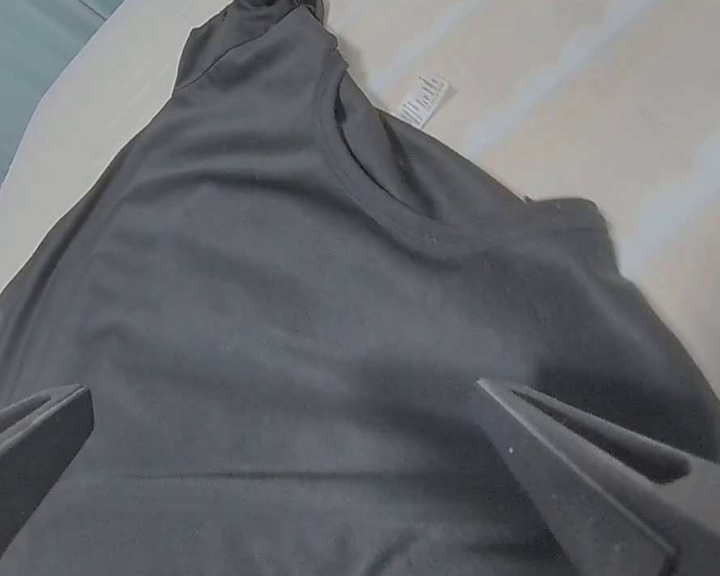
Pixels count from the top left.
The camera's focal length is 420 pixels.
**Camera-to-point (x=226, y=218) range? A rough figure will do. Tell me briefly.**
From the lens, point (x=226, y=218) is about 24 cm away.

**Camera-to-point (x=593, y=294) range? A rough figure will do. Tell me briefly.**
From the lens, point (x=593, y=294) is about 13 cm away.

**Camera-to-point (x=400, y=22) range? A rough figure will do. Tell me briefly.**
From the lens, point (x=400, y=22) is about 22 cm away.

